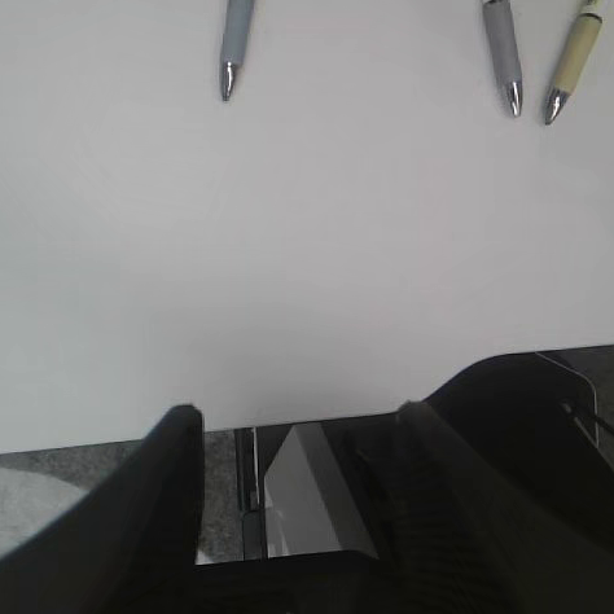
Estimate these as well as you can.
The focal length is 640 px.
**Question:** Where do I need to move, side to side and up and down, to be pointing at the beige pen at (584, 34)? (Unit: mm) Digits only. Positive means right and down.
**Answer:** (+139, -73)

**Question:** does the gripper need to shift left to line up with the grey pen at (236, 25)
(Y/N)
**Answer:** Y

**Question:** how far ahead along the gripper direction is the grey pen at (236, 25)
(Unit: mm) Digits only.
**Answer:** 213

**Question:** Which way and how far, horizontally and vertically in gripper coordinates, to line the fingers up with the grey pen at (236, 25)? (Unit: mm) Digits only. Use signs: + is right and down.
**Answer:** (-27, -78)

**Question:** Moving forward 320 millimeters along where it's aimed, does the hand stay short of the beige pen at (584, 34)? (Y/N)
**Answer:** N

